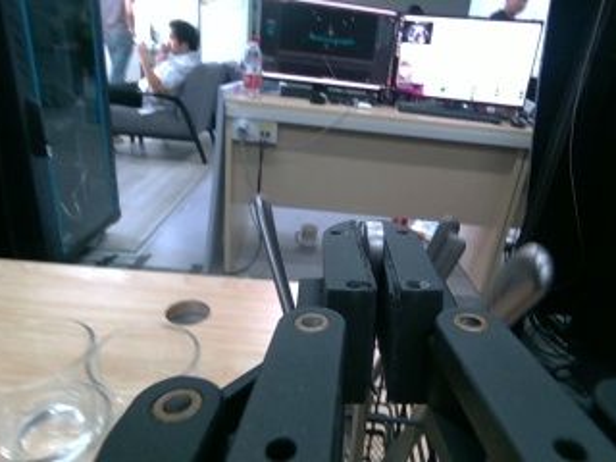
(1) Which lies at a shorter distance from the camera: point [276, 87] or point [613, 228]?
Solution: point [613, 228]
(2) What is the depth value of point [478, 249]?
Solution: 192 cm
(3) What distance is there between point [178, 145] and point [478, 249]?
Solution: 295 cm
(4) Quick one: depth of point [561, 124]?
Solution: 119 cm
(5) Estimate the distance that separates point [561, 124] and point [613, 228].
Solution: 33 cm
